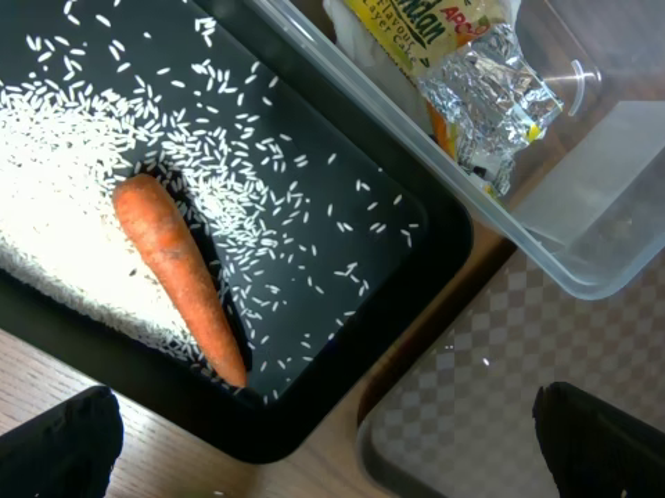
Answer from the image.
- the orange carrot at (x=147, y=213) ahead of fingertips along the gripper's axis: 13.3 centimeters
- the orange carrot horizontal side vs hand: left
- remaining fingertip advance to the black tray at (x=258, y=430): 13.3 centimeters
- end effector line-up move for the black tray: 4.1 centimeters left, then 15.5 centimeters down
